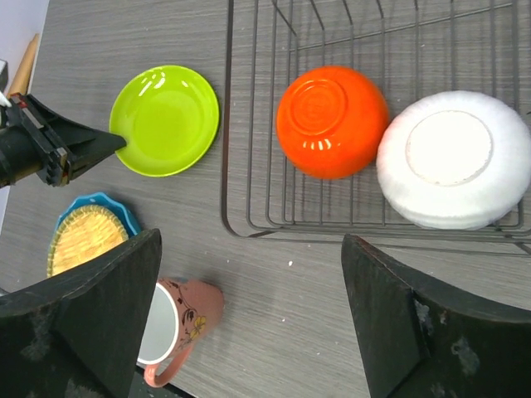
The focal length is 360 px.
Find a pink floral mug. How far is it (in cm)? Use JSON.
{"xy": [187, 308], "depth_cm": 35.0}
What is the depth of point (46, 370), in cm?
7.0
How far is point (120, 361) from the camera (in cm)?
10.8
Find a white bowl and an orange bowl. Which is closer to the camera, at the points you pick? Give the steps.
White bowl: at (455, 161), depth: about 24.9 cm
Orange bowl: at (333, 118), depth: about 30.5 cm
Depths: 24.9 < 30.5
Closer: white bowl
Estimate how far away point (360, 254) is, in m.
0.122
